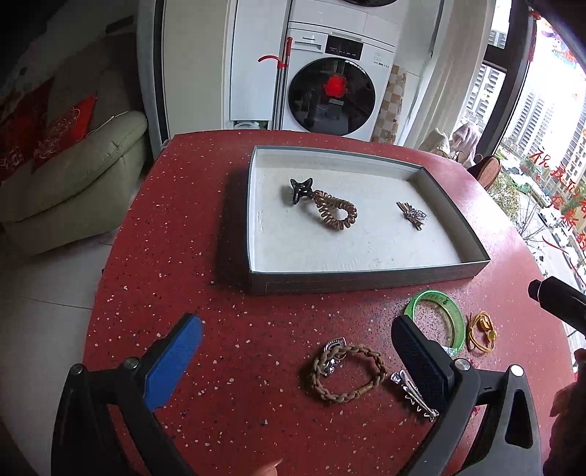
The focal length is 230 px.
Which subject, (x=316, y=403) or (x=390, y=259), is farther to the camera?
(x=390, y=259)

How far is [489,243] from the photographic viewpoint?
0.292 meters

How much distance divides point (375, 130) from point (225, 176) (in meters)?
1.318

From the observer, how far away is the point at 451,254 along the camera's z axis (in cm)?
25.2

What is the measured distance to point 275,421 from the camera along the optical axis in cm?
12.7

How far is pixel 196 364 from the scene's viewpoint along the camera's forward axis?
0.481ft

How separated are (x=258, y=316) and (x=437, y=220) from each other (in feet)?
0.949

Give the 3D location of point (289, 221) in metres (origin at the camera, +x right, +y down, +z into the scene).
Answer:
(-0.007, -0.031, 0.247)

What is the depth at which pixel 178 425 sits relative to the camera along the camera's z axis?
112mm

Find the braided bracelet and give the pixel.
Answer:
(348,374)

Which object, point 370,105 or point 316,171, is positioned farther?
point 370,105

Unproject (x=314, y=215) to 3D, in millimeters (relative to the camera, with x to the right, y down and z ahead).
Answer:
(21, -41, 258)

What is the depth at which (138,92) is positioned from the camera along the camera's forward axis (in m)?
0.689

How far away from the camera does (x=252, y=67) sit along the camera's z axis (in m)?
0.865

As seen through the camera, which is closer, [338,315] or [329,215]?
[338,315]

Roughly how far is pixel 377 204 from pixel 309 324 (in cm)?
19.4

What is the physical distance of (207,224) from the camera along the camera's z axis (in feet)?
0.778

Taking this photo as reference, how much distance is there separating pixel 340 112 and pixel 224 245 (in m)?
1.213
